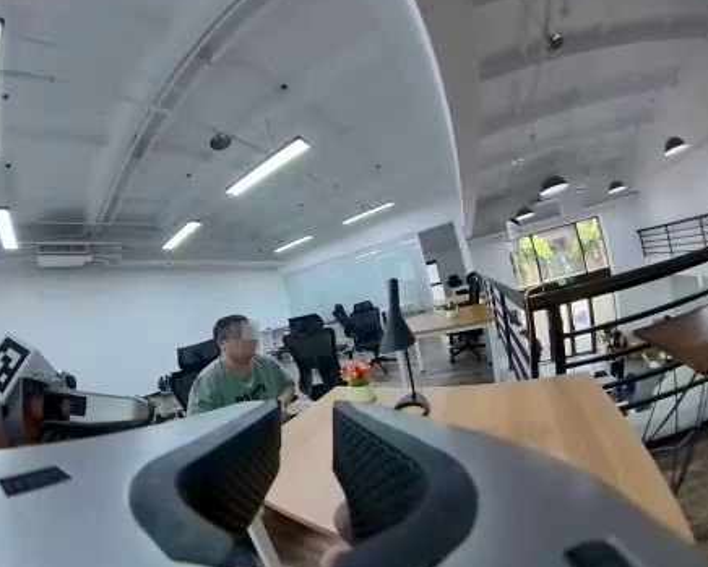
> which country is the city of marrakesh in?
morocco
> how far away is the table seen at 515,429 from the camera in this shot
Use meters. Roughly is fine.
0.6 m
> What distance separates the surface at 307,351 from the camera? Use meters. Roughly is fine.
2.2 m
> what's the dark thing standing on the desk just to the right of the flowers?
a black desk lamp
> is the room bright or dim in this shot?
bright, with ceiling lights on
> farther from camera: the surface at 410,252 than the surface at 228,338?
yes
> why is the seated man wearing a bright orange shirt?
he isn't, his shirt is green
